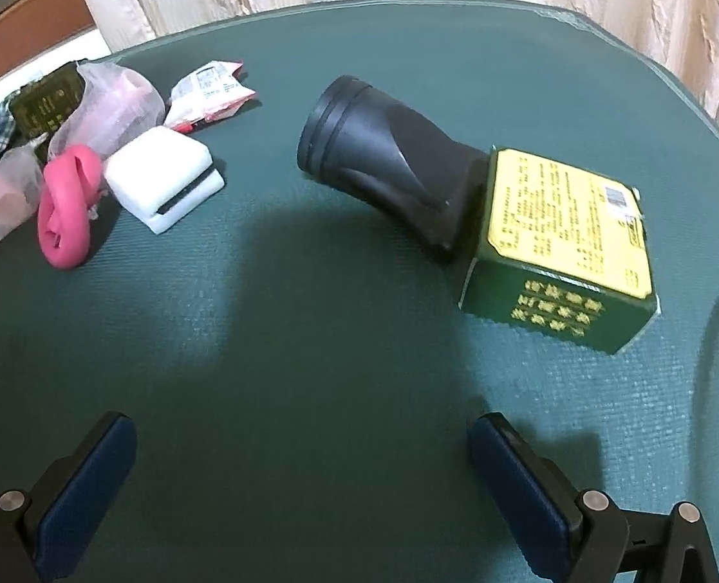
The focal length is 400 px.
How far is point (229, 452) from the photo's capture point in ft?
0.377

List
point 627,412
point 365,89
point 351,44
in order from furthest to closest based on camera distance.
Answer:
point 351,44 → point 365,89 → point 627,412

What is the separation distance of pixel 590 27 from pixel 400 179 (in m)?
0.494

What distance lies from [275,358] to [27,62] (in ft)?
2.415

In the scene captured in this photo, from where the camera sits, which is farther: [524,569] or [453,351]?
[453,351]

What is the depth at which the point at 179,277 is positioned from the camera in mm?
160

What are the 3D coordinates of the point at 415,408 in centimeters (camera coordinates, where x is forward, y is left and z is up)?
(12.2, -1.8, -3.7)

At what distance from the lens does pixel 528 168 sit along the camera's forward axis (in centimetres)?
13.8

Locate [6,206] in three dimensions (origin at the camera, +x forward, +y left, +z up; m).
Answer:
(0.165, 0.211, 0.055)

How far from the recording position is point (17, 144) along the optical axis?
30.0 cm

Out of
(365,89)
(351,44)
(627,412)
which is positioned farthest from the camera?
(351,44)

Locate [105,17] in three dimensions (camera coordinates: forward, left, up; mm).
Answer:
(394, 360, 422)

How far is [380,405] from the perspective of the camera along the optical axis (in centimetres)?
12.3

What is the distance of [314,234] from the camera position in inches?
6.67

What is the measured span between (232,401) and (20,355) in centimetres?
12.3

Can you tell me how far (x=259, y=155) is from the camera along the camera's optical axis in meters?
0.209

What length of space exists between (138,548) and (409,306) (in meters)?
0.128

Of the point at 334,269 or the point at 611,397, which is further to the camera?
the point at 334,269

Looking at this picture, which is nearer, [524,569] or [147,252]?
[524,569]

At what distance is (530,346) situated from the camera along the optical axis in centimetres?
13.2

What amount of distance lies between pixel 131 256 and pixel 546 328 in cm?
18.5

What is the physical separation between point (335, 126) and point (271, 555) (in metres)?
0.152

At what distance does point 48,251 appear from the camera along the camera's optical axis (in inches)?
6.25
